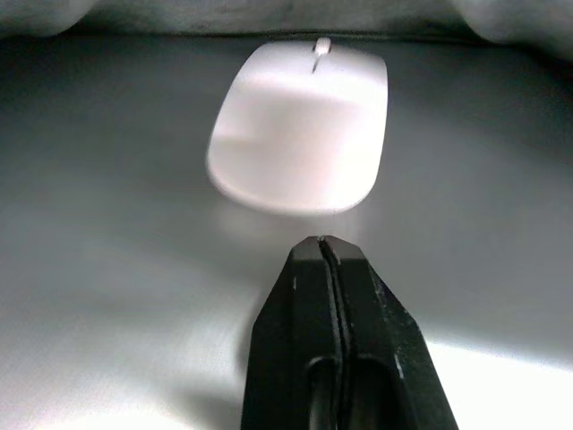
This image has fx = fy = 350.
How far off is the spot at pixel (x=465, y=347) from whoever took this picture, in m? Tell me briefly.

From the lens, the spot at pixel (x=465, y=347) is about 0.085 m away.

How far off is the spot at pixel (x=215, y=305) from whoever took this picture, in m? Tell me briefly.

From the lens, the spot at pixel (x=215, y=305) is about 0.093 m away.

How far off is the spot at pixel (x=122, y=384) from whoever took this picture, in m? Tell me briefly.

From the lens, the spot at pixel (x=122, y=384) is about 0.090 m away.

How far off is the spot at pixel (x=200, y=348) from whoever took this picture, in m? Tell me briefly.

From the lens, the spot at pixel (x=200, y=348) is about 0.086 m away.

